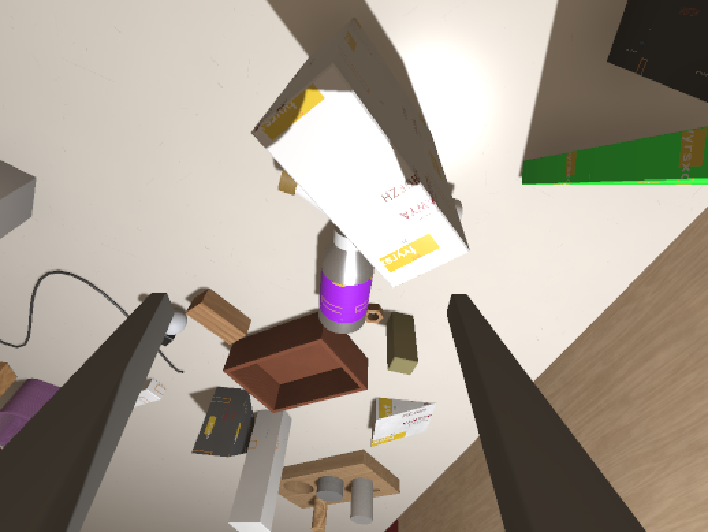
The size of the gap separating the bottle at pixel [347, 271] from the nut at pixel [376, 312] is 7 millimetres.
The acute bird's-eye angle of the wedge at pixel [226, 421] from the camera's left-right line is 86 degrees.
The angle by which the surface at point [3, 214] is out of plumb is 0 degrees.
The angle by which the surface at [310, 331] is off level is 90 degrees.
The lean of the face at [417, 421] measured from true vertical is 69 degrees.
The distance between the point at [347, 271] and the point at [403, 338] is 111 millimetres.
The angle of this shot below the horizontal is 49 degrees.
